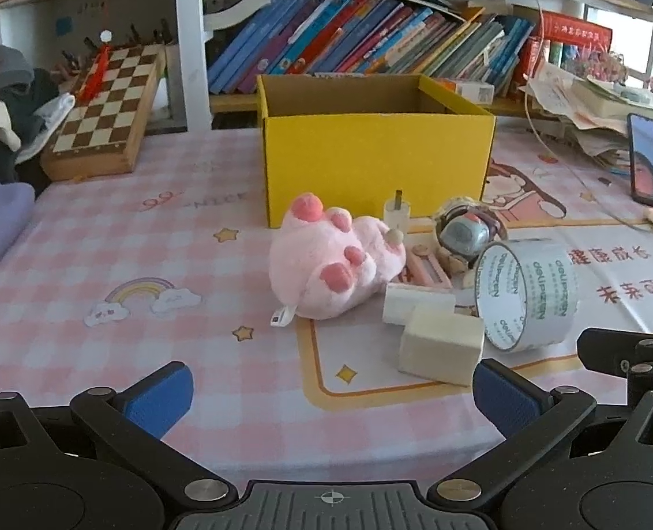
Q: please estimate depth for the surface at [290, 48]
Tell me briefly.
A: Roughly 27.8 inches.
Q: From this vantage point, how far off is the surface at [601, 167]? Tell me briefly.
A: Looks like 24.7 inches.
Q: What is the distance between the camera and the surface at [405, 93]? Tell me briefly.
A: I'd estimate 22.8 inches.
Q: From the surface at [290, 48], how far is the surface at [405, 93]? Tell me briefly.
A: roughly 10.3 inches
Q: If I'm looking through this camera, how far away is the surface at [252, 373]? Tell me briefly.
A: The camera is 11.3 inches from the surface at [252, 373].
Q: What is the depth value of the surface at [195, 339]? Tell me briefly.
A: It's roughly 12.2 inches from the lens.
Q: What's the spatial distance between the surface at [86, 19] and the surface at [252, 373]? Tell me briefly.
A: Somewhere around 37.6 inches.
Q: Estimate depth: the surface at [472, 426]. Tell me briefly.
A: It's roughly 9.9 inches from the lens.
